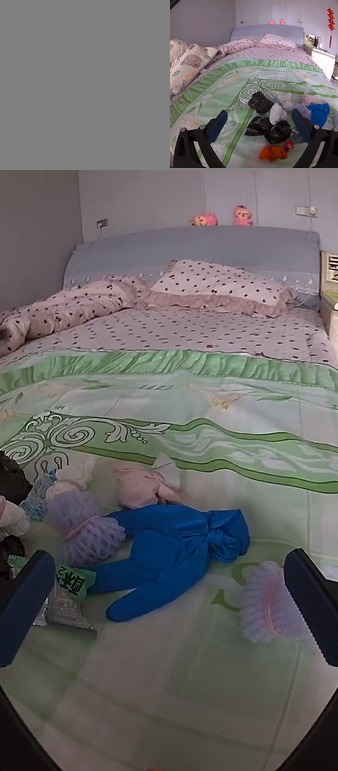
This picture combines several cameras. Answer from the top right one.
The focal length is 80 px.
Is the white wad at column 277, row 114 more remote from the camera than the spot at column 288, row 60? no
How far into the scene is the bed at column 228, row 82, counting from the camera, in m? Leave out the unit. 0.45
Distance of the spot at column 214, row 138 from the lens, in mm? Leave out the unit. 62
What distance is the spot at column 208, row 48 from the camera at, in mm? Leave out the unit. 886
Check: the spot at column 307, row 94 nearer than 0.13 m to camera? no
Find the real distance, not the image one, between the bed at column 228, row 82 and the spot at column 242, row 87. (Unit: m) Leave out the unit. 0.10
